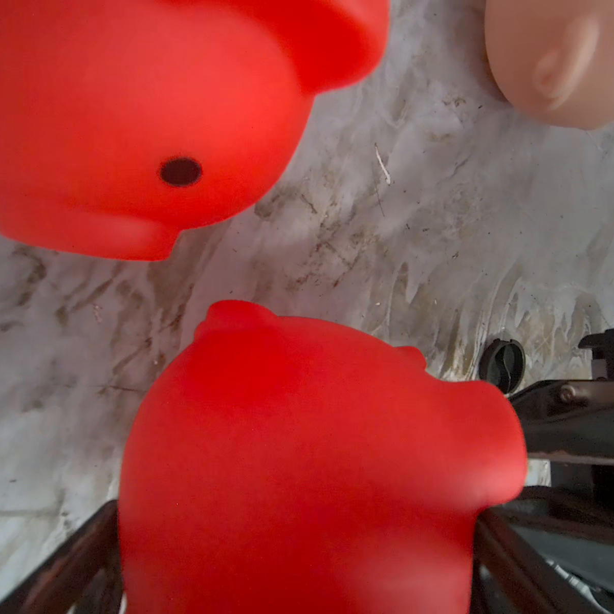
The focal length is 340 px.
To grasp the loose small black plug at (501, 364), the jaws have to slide right.
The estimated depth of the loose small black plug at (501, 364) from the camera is 221 mm.
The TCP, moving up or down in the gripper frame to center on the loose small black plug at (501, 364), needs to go 36 mm down.
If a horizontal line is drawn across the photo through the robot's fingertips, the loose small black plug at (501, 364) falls above it.
